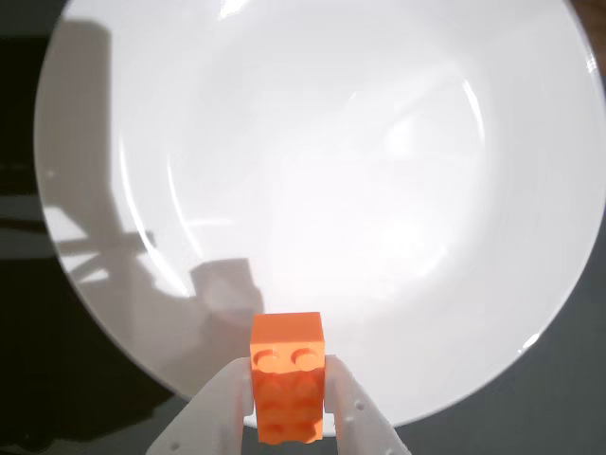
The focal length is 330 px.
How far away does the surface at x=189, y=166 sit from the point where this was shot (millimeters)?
137
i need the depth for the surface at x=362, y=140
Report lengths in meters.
0.143
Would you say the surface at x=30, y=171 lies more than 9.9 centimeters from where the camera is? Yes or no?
yes
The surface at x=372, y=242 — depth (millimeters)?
145
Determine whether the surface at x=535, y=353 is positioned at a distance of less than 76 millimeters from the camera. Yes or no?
no
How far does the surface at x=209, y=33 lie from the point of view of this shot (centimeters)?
12.6
